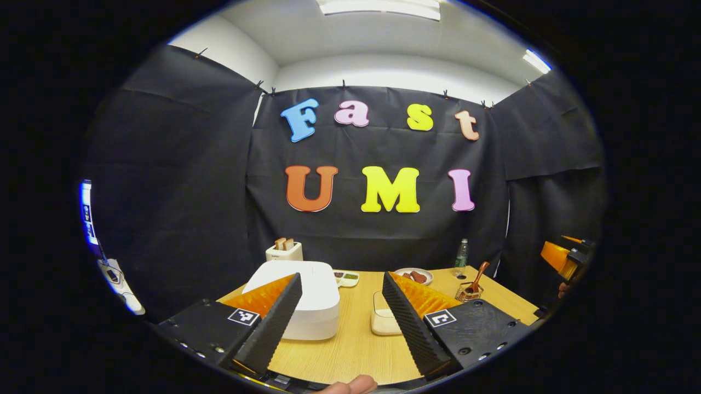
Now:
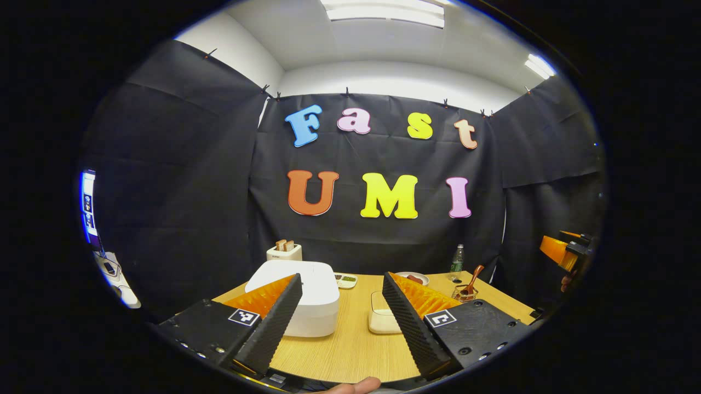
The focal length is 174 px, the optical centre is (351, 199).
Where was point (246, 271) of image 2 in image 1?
[247, 271]
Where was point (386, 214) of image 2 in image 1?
[388, 208]
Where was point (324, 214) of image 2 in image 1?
[324, 210]
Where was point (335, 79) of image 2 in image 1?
[331, 72]
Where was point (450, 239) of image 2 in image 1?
[454, 233]
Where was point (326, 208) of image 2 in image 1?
[326, 204]
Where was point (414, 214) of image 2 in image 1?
[416, 208]
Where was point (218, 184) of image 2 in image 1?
[214, 183]
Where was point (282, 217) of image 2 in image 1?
[281, 214]
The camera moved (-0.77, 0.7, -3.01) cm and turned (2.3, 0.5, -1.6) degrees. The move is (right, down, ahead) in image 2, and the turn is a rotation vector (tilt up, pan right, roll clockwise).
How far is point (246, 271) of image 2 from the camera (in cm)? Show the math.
In image 1: (247, 271)
Lens distortion: too large to triangulate
Depth ≈ 89.6 cm
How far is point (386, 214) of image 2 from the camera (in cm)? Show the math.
In image 1: (388, 208)
Lens distortion: small
Corrected for the turn = (388, 208) rotated by (-2.3, -0.5, 1.6) degrees = (386, 216)
Parallax in y = 216 - 214 = 2 px, too small to triangulate
Depth ≈ 102.3 cm
